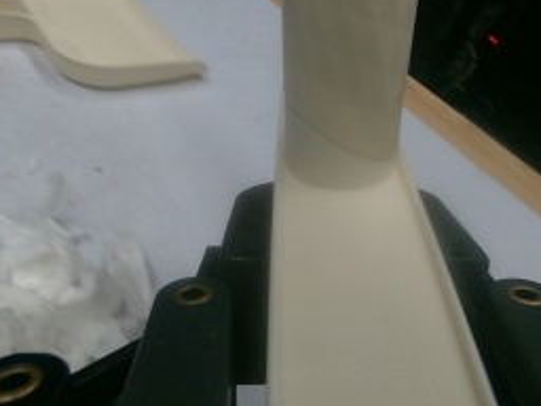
(1) When you look at this picture and think about how far things are from the camera, which would you say is nearer, the brush @ (356, 305) or the point at (504, 111)?
Solution: That would be the brush @ (356, 305).
(2) Range to the point at (28, 210)?
Solution: 0.235 m or so.
(3) Ranking the point at (476, 204) and the point at (491, 34) by distance from the camera, which comes out farther?
Solution: The more distant is the point at (491, 34).
(4) Looking at this photo, what's the depth of the point at (43, 163)?
Solution: Its depth is about 0.260 m.
(5) How far is the point at (459, 385) from me, looking through this camera?
Solution: Roughly 0.062 m from the viewpoint.
(6) From the camera, how far is the point at (98, 41)?
Solution: It's about 0.358 m away.
